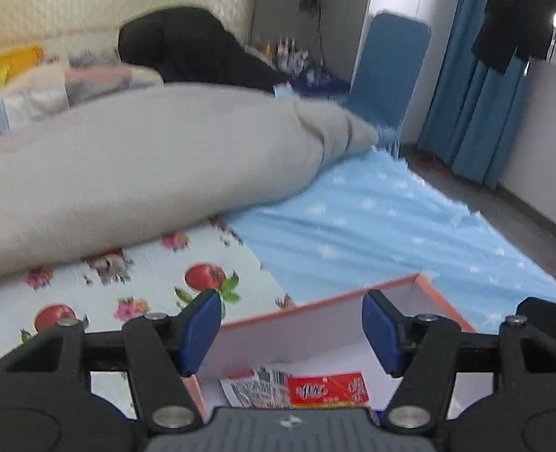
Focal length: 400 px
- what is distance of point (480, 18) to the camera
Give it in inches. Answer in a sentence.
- In this image, the depth of point (480, 18) is roughly 75.2 in.
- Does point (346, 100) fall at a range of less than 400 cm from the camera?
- Yep
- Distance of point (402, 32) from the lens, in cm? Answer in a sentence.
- Looking through the camera, point (402, 32) is about 163.4 cm away.
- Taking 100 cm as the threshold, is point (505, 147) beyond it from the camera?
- Yep
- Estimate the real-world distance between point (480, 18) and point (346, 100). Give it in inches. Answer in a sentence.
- From point (480, 18) to point (346, 100) it is 40.2 in.
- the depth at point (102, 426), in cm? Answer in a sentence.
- In this image, the depth of point (102, 426) is roughly 5.5 cm.
